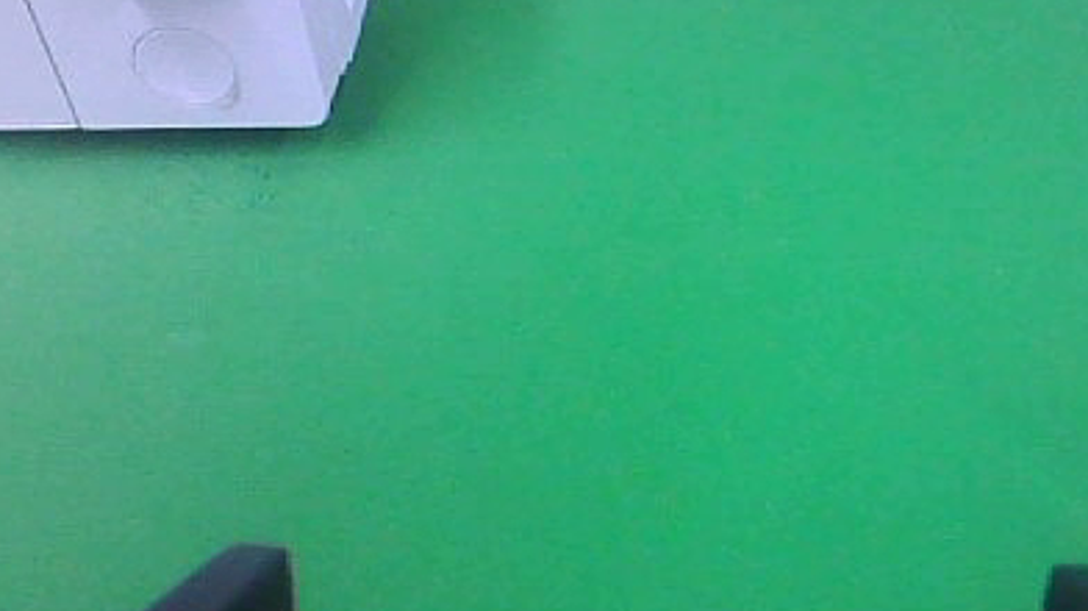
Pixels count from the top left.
After spinning the image half a turn, is the round button @ (187,65) on the right-hand side?
Answer:
yes
To set a sponge in the same half of the image as the round button @ (187,65), should the robot put it in the right or left half?
Answer:
left
